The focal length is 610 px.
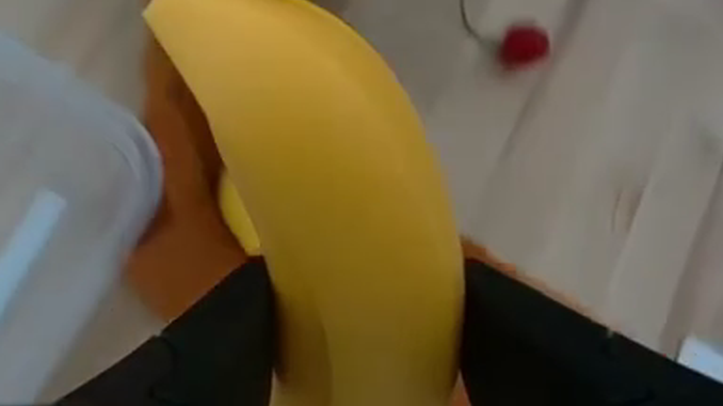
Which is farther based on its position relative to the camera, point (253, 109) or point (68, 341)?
point (68, 341)

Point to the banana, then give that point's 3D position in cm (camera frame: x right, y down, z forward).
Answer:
[334, 200], at (-0.4, 0.0, 8.6)

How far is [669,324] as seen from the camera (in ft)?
1.198

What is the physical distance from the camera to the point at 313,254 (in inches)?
3.51

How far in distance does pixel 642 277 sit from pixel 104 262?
0.962 ft

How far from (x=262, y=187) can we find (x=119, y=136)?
0.201m

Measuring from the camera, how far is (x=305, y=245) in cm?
8.9

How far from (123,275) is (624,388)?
0.757ft

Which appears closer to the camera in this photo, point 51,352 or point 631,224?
point 51,352

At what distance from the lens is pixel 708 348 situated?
369 millimetres

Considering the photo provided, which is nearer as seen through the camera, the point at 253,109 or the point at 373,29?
the point at 253,109

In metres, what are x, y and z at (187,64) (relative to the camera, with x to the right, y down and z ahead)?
(-0.026, -0.020, 0.087)

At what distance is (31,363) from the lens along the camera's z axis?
0.238 m

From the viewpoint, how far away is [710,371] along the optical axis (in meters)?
0.365

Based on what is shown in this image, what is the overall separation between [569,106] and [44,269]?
0.965ft

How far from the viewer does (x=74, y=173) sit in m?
0.254

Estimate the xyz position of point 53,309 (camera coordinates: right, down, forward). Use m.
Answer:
(-0.128, 0.044, 0.244)

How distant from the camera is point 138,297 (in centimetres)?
25.7
